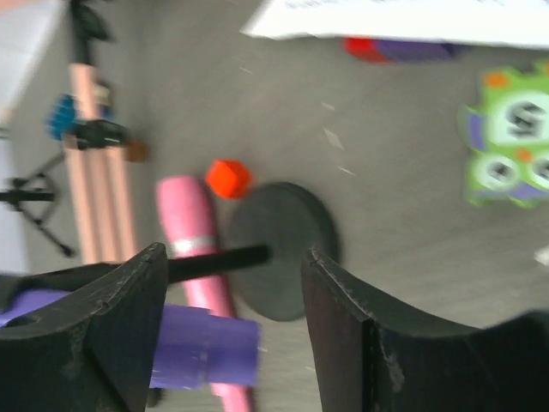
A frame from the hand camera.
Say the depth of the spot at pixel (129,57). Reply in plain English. The range from the camera to the spot at pixel (129,57) is 17.7 inches.
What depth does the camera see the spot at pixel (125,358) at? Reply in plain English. The scene depth at the spot at pixel (125,358) is 3.7 inches.
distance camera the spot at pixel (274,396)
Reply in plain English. The spot at pixel (274,396) has a depth from the camera of 12.5 inches.
